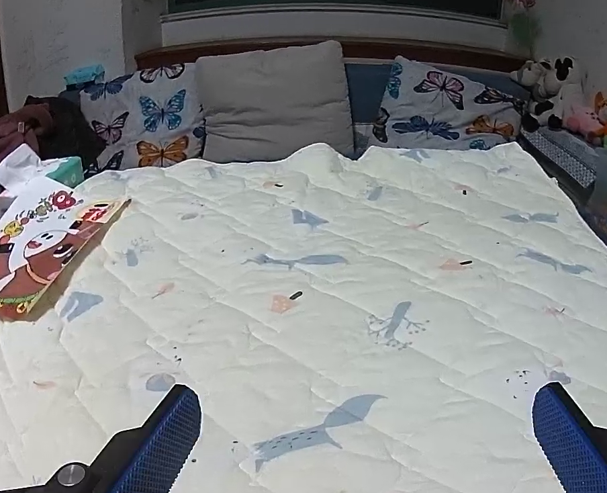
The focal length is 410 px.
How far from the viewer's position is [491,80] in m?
1.618

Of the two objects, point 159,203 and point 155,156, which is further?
point 155,156

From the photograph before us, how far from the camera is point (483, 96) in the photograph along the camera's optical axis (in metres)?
1.515

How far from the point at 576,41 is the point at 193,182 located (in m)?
1.783

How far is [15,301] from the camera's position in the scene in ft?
1.204

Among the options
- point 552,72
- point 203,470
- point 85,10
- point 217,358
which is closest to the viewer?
point 203,470

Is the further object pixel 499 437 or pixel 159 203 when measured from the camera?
pixel 159 203

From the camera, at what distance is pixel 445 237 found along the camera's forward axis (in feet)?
1.484

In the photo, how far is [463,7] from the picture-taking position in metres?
2.108

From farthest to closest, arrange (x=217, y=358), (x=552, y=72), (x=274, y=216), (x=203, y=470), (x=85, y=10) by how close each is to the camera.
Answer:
(x=85, y=10) → (x=552, y=72) → (x=274, y=216) → (x=217, y=358) → (x=203, y=470)

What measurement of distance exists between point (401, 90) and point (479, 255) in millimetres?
1304

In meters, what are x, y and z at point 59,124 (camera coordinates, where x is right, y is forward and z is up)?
(-1.068, 1.510, 0.530)

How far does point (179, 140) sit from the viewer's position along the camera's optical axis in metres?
1.582

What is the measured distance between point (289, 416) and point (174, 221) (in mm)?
321

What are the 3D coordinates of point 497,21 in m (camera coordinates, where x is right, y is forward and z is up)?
(1.118, 2.042, 1.399)

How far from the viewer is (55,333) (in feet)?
1.108

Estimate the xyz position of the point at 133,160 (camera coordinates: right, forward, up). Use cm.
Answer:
(-67.6, 151.3, 33.8)

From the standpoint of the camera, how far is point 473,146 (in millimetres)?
1453

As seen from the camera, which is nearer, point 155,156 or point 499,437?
point 499,437

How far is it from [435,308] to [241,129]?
1376 millimetres

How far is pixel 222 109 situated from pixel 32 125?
843 mm

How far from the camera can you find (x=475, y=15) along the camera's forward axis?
2.079 meters

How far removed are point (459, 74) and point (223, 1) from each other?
151.1cm
